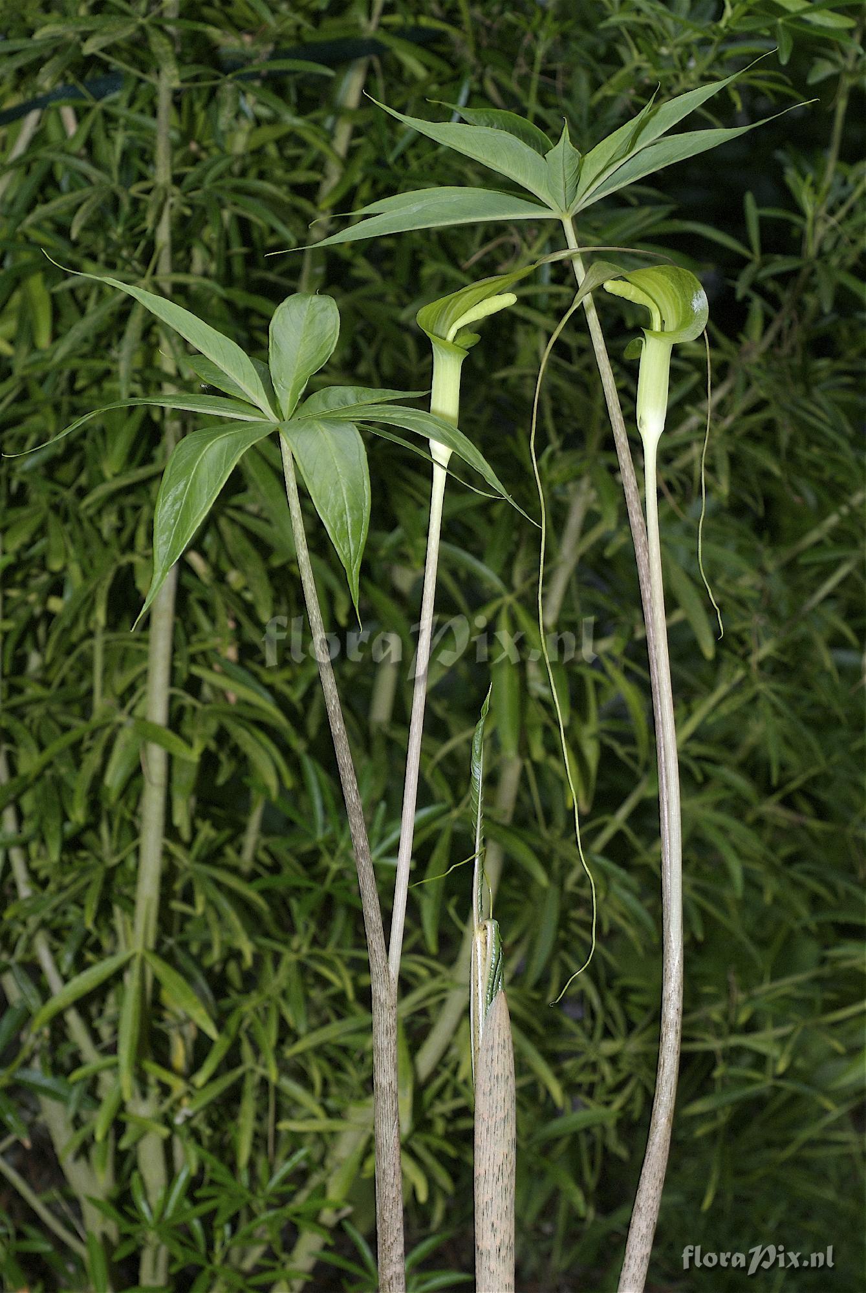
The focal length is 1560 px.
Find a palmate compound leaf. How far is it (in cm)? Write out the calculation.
Position in the image: (535, 158)
Endpoints: (322, 243), (768, 119)
Size in the image = sqrt((768 - 322)^2 + (243 - 119)^2) = 463 px
Physical size ≈ 27.5 cm
Distance from the camera = focal length * physical size / size in the image = 1560 * 27.5 / 463 = 92.7 cm
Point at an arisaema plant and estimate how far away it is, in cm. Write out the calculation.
Position in the image: (658, 342)
Endpoints: (643, 1281), (666, 265)
Size in the image = sqrt((666 - 643)^2 + (1281 - 265)^2) = 1016 px
Physical size ≈ 59.8 cm
Distance from the camera = focal length * physical size / size in the image = 1560 * 59.8 / 1016 = 91.8 cm
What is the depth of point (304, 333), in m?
0.938
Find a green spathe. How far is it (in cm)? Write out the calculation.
Position in the image: (663, 333)
Endpoints: (647, 443), (667, 265)
Size in the image = sqrt((667 - 647)^2 + (443 - 265)^2) = 179 px
Physical size ≈ 10.7 cm
Distance from the camera = focal length * physical size / size in the image = 1560 * 10.7 / 179 = 93.3 cm
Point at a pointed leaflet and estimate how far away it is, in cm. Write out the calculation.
Position in the image: (437, 211)
Endpoints: (315, 244), (553, 211)
Size in the image = sqrt((553 - 315)^2 + (244 - 211)^2) = 240 px
Physical size ≈ 14.2 cm
Distance from the camera = focal length * physical size / size in the image = 1560 * 14.2 / 240 = 92.3 cm
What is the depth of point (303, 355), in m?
0.932
